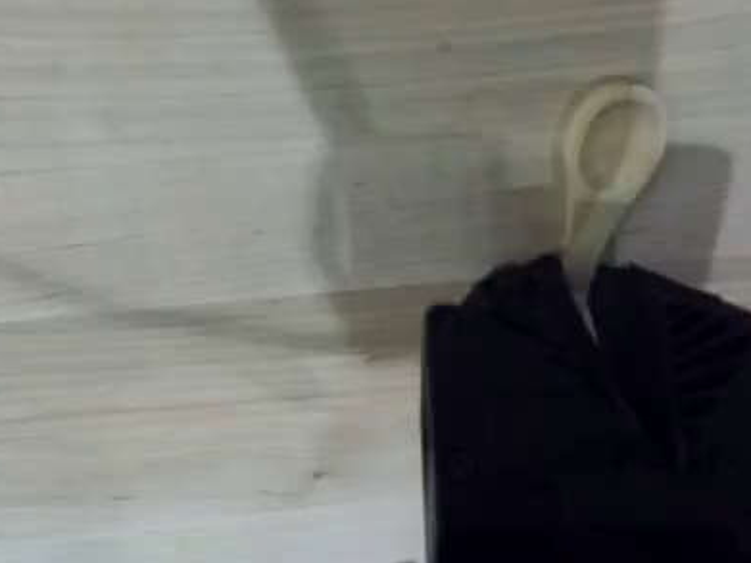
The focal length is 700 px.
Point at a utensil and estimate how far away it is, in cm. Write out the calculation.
Position in the image: (607, 164)
Endpoints: (559, 244), (640, 81)
Apparent span = sqrt((640 - 559)**2 + (244 - 81)**2) = 182 px
Real span ~ 5.1 cm
Distance from the camera = focal length * real span / apparent span = 700 * 5.1 / 182 = 19.6 cm
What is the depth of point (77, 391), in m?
0.21
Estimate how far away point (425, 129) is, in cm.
17.4
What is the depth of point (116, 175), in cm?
17.3
